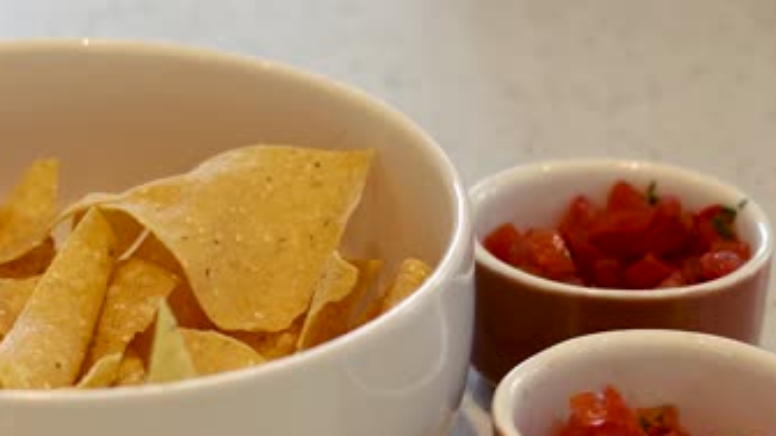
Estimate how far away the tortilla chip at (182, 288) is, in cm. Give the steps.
Edge pixels: (146, 236), (212, 328)
Real span ≈ 2.8 cm
Apparent span = sqrt((212 - 146)^2 + (328 - 236)^2) = 113 px
Focal length ≈ 2620 px
Depth = focal length * real span / apparent span = 2620 * 2.8 / 113 = 64.9 cm
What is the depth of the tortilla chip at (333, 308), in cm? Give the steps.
Edge pixels: (347, 259), (299, 351)
Real span ≈ 2.5 cm
Apparent span = sqrt((347 - 299)^2 + (351 - 259)^2) = 104 px
Depth = focal length * real span / apparent span = 2620 * 2.5 / 104 = 63.0 cm
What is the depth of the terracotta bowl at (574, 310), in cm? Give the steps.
Edge pixels: (475, 271), (770, 271)
Real span ≈ 7.4 cm
Apparent span = 770 - 475 = 295 px
Depth = focal length * real span / apparent span = 2620 * 7.4 / 295 = 65.7 cm
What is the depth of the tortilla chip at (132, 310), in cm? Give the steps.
Edge pixels: (153, 263), (89, 364)
Real span ≈ 2.9 cm
Apparent span = sqrt((153 - 89)^2 + (364 - 263)^2) = 120 px
Depth = focal length * real span / apparent span = 2620 * 2.9 / 120 = 63.3 cm
